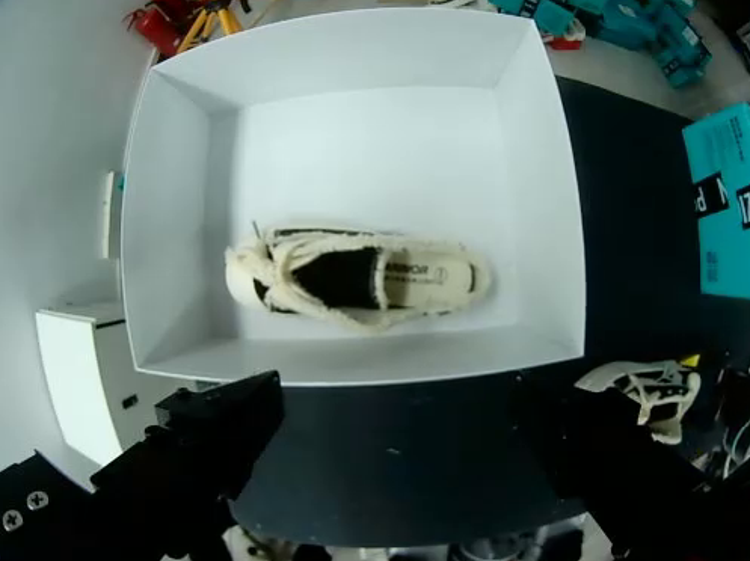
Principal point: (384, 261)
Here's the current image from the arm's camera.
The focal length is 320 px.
I need the 3D location of the shoe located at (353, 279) in the camera's coordinate frame (x right, y down, z forward). What is it in centimeters?
Answer: -3.8, 1.2, 28.9
Estimate the camera-relative 3D coordinates of the insole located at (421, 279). Units: centimeters. Axes: x right, y down, z forward.
Answer: 2.6, 1.3, 31.5
